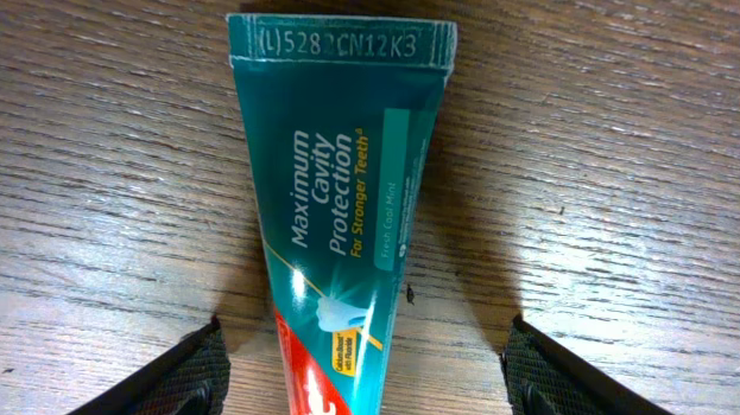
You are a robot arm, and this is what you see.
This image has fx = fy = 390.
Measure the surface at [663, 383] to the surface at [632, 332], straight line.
1.0 inches.
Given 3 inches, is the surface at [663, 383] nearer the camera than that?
No.
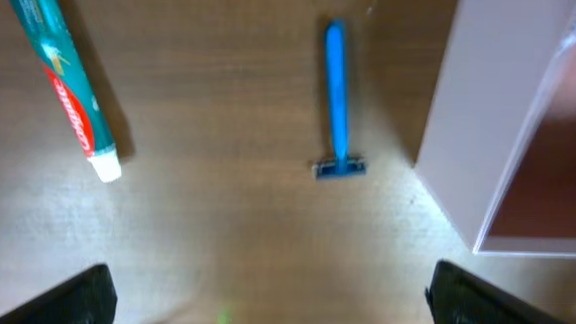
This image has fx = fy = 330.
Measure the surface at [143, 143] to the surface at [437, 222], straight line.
10.4 inches.
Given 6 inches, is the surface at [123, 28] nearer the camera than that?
No.
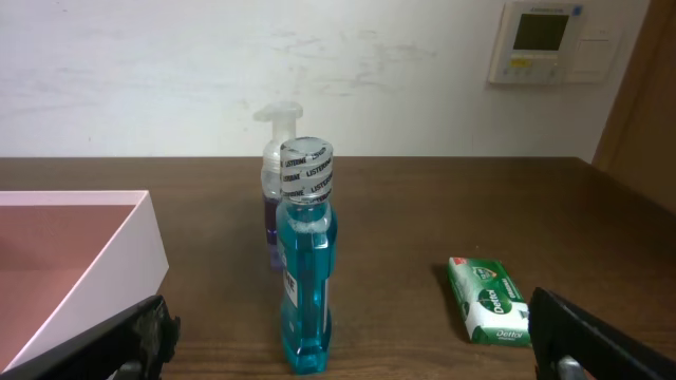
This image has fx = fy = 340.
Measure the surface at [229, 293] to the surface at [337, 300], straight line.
4.1 inches.
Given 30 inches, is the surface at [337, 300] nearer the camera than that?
Yes.
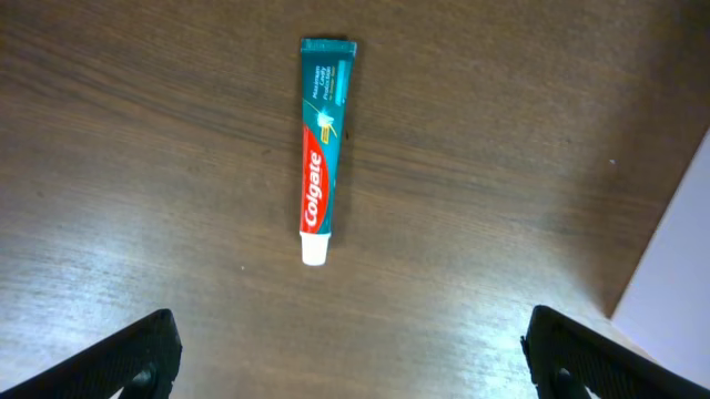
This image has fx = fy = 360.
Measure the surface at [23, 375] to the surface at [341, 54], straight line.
13.5 inches.
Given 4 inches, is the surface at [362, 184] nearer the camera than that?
No.
